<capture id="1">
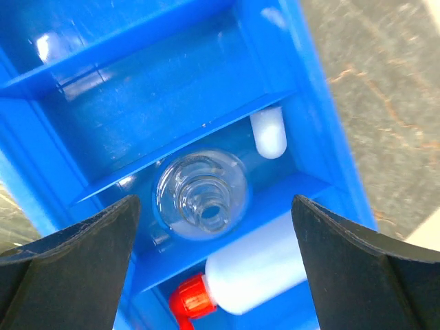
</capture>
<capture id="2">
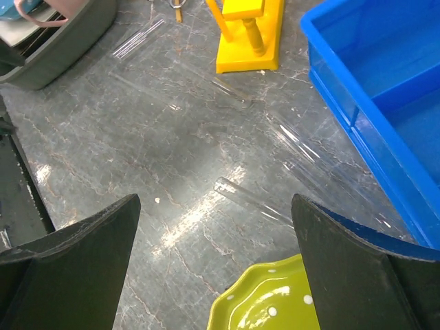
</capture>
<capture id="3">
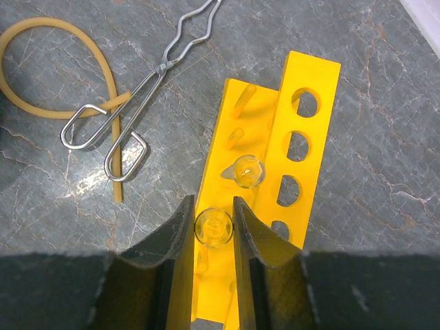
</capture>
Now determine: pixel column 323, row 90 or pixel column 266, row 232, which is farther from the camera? pixel column 323, row 90
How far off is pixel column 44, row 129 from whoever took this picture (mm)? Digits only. 263
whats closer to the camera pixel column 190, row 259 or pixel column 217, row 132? pixel column 190, row 259
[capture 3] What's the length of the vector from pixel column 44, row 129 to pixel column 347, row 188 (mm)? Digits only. 313
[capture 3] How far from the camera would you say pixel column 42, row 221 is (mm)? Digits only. 256
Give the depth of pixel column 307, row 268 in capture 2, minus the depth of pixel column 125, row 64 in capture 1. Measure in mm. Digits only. -95
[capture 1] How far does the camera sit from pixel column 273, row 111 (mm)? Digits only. 233
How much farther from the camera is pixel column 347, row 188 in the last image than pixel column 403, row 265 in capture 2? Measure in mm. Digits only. 219
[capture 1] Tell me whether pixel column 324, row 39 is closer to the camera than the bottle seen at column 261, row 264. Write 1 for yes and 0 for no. 0
